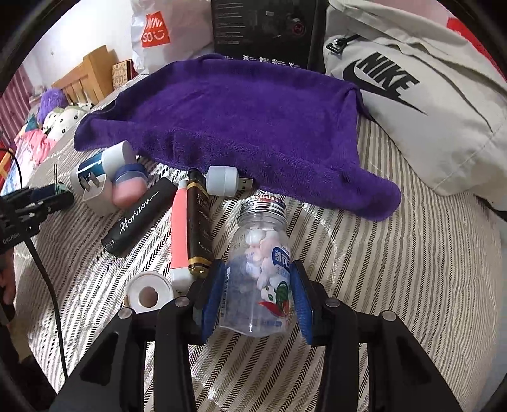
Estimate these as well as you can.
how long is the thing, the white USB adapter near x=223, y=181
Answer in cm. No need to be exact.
4 cm
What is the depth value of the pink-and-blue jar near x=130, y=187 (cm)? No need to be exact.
14 cm
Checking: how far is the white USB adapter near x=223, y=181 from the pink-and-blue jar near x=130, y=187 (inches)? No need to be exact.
3 in
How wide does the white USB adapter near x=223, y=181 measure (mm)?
24 mm
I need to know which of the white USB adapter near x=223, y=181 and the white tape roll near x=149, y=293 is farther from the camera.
The white USB adapter
